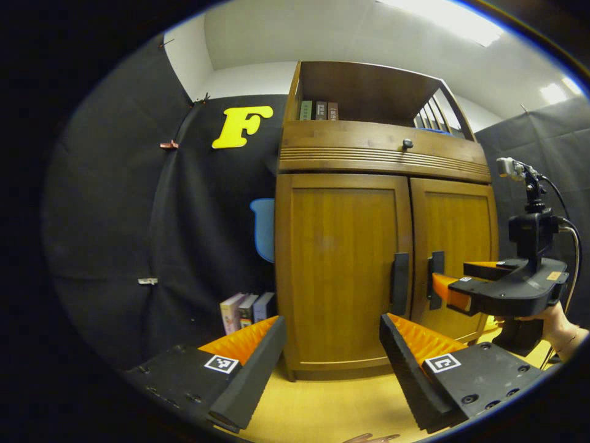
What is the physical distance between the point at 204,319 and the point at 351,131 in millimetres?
1022

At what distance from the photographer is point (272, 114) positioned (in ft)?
3.08

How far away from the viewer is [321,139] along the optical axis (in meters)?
0.41

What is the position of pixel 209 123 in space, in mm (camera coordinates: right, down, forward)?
(-511, -608, 907)

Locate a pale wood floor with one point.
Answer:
[321, 412]

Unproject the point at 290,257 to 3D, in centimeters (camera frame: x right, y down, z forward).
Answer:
(-1.0, 7.9, 37.8)

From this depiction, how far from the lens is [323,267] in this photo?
14.84 inches

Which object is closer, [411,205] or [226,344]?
[226,344]

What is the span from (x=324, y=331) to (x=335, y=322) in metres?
0.04

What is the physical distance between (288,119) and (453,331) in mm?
777

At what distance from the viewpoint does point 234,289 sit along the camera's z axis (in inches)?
31.62

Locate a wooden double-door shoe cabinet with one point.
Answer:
(382, 245)

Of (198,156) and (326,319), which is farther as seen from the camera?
(198,156)

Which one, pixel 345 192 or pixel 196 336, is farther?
pixel 196 336

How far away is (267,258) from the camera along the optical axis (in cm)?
82.3

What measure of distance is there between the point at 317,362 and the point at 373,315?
0.670 feet

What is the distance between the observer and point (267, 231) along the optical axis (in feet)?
2.77

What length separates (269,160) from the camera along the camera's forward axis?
88.9 cm

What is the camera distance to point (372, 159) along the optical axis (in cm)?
39.1

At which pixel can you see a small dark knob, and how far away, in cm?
(407, 143), 36.7 cm
